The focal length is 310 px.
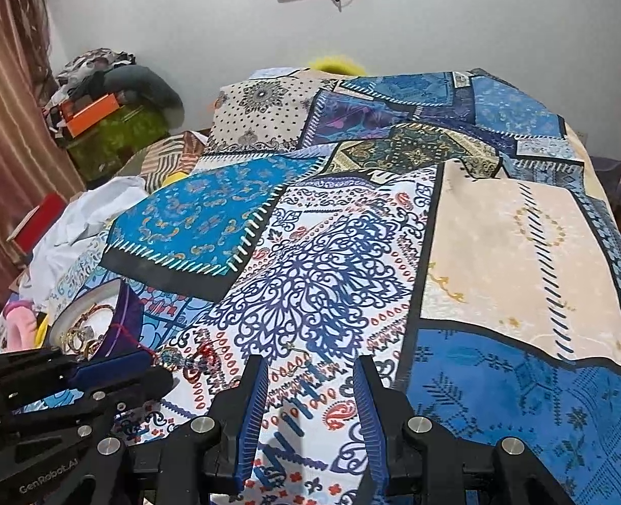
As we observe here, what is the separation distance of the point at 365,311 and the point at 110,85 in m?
1.705

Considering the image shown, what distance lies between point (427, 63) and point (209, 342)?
1442mm

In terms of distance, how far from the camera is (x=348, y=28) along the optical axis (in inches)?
44.40

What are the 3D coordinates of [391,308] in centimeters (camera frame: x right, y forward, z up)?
(4.6, 17.2, -3.1)

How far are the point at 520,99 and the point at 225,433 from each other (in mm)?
759

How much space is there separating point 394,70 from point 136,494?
1.526 m

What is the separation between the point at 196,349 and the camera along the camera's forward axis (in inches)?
6.98

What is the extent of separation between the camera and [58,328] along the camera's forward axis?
0.227 meters

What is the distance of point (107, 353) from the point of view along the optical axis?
19.7cm

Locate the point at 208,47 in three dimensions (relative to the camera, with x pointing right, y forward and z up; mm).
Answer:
(-506, 1302, 1065)

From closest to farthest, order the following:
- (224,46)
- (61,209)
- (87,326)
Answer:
1. (87,326)
2. (61,209)
3. (224,46)

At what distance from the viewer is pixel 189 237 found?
32.9 centimetres

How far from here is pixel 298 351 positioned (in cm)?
15.9

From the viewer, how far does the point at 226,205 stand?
0.342 meters

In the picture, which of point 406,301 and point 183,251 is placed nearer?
point 406,301

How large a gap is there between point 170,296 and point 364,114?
0.517m

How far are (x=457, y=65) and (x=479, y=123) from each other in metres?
0.891

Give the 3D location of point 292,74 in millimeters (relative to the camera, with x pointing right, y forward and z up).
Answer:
(-41, 672, 431)

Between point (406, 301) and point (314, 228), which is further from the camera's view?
point (314, 228)

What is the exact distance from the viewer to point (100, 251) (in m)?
0.355

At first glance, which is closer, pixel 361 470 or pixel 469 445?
pixel 469 445

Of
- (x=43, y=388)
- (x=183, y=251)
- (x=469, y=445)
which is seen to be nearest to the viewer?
(x=469, y=445)

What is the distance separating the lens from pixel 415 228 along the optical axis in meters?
0.220
